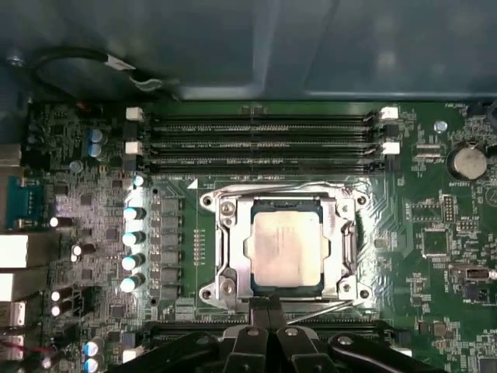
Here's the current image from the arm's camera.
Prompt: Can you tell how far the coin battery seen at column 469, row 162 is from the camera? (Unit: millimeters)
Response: Approx. 185 millimeters.

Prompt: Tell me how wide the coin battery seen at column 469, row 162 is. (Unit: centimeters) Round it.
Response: Approx. 2 centimeters.

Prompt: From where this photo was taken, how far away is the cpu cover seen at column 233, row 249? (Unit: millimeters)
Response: Approx. 180 millimeters.

